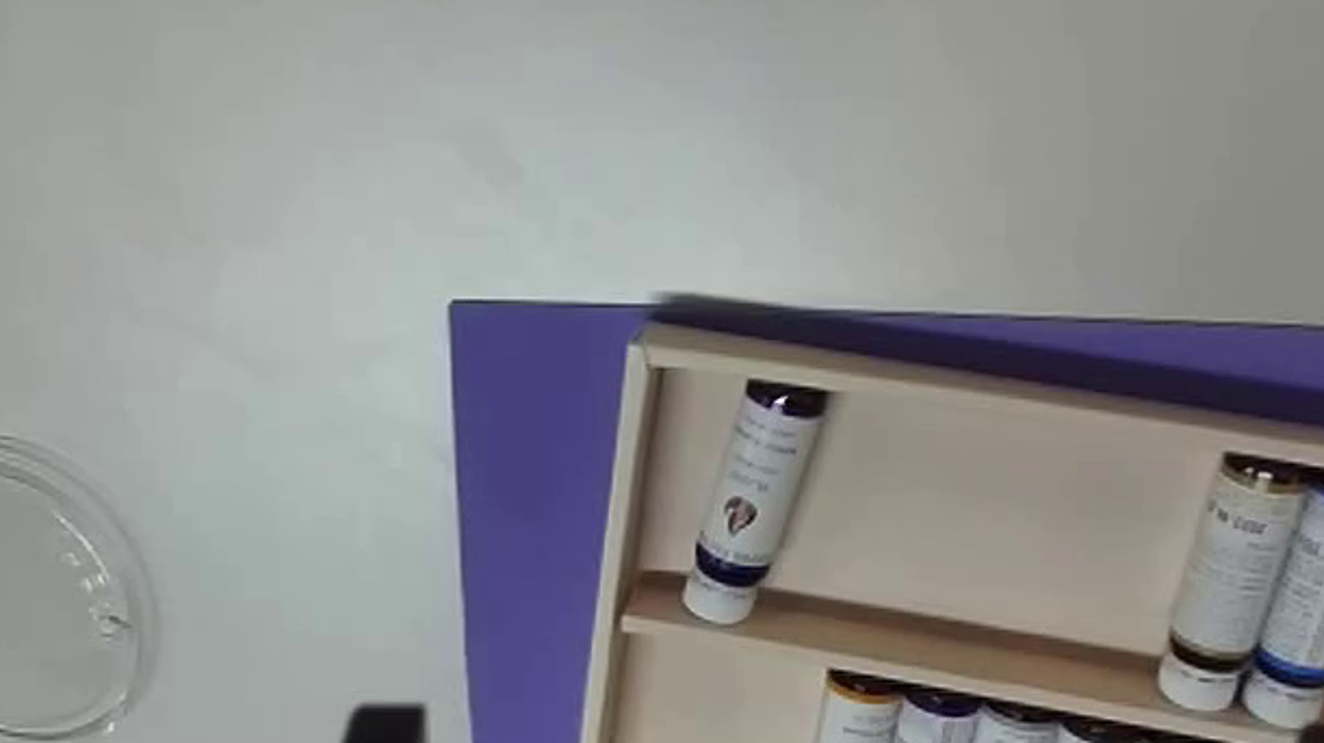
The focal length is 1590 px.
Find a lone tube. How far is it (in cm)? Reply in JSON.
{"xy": [755, 494], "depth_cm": 46.8}
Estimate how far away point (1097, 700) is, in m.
0.47
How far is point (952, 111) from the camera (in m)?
0.44
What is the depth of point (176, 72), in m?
0.48
